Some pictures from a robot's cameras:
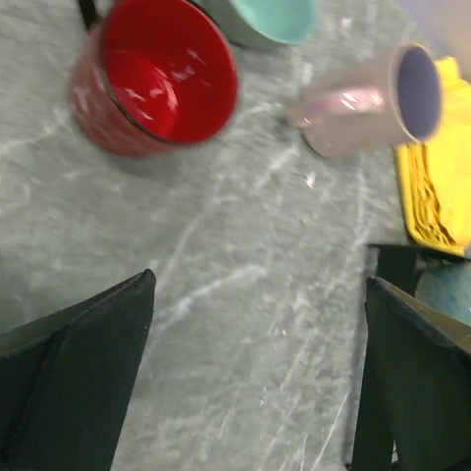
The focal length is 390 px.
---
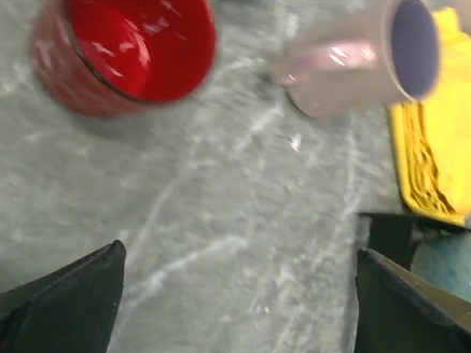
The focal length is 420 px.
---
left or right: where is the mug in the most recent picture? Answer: left
